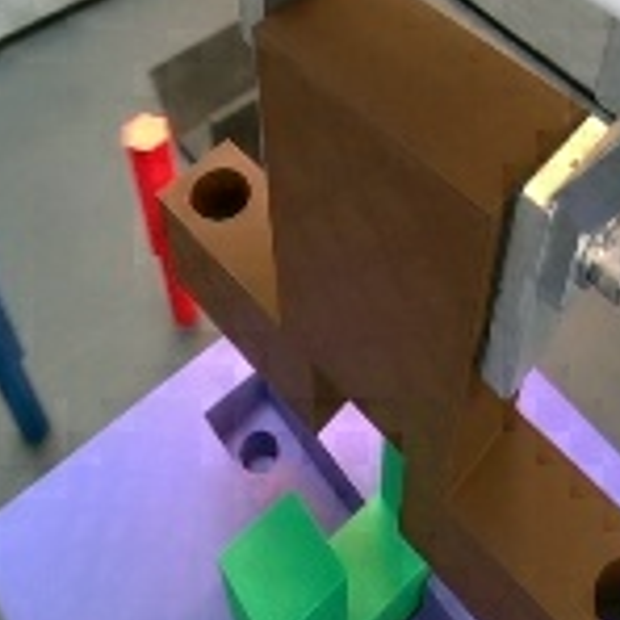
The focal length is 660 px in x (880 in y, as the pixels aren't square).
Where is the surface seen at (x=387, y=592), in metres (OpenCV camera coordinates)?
(0.029, 0.080, 0.240)

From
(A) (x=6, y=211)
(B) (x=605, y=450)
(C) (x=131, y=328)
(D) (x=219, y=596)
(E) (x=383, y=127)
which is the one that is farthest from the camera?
(A) (x=6, y=211)

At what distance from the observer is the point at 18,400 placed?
0.338 m

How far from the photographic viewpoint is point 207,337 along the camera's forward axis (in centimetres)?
39.3

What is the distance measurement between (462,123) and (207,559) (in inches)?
7.21

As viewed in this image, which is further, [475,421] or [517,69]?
[475,421]

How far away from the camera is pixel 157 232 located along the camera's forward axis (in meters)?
0.354

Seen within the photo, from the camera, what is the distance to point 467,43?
0.140 meters

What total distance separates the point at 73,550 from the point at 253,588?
0.103 meters

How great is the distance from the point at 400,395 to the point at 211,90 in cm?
36.4

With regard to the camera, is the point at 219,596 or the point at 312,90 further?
the point at 219,596

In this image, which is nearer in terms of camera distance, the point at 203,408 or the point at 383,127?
the point at 383,127

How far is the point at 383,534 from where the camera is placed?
0.828 feet

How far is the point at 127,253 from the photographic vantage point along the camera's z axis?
43.1 centimetres

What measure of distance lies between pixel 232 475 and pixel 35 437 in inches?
5.38

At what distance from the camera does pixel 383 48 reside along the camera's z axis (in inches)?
5.52

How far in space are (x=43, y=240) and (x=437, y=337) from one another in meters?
0.363

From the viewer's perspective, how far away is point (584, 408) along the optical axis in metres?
0.353

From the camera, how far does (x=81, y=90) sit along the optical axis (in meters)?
0.524

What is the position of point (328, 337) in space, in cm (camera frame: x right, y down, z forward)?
(0.5, 0.6, 17.9)

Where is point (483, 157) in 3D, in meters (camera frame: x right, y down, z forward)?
(0.032, -0.021, 0.121)

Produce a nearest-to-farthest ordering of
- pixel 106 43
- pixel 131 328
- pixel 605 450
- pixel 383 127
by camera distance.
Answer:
pixel 383 127 < pixel 605 450 < pixel 131 328 < pixel 106 43

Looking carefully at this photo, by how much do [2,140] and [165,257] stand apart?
0.205 metres
